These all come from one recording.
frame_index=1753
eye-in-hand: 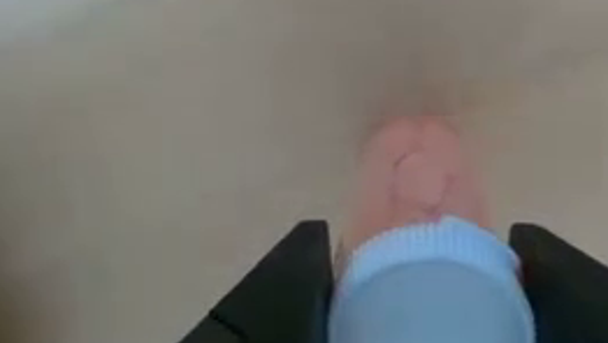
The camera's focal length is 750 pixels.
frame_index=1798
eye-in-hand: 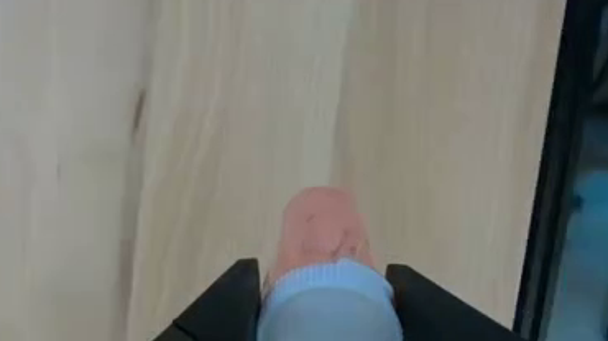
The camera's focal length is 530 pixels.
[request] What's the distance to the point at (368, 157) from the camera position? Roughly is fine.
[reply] 265 mm.
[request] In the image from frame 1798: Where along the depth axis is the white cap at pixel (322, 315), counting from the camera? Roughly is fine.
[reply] 89 mm.
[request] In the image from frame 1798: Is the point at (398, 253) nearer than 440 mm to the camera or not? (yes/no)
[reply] Yes.
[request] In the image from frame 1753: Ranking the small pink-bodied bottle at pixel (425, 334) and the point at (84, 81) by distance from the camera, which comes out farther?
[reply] The point at (84, 81).
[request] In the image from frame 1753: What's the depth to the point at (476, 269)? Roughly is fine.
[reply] 88 mm.
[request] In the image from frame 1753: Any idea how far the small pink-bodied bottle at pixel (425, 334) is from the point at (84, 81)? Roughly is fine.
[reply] 97 mm.
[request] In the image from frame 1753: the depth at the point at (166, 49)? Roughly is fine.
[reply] 154 mm.
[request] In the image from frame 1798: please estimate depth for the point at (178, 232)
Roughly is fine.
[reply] 246 mm.
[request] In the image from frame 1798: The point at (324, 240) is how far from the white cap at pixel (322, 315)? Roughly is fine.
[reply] 28 mm.
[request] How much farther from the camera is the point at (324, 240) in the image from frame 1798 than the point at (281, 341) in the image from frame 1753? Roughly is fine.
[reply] 44 mm.
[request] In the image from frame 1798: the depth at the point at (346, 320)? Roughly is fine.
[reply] 90 mm.
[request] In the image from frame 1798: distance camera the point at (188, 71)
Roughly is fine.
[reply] 244 mm.
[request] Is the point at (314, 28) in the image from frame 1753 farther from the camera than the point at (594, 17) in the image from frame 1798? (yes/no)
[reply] No.
